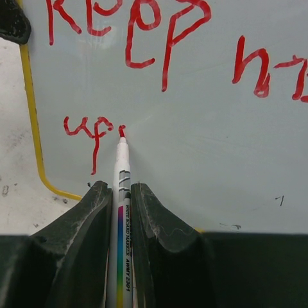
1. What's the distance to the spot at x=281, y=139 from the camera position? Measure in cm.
17.0 cm
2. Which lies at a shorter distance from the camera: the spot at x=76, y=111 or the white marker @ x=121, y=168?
The white marker @ x=121, y=168
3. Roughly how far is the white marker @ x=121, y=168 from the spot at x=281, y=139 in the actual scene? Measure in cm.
9.5 cm
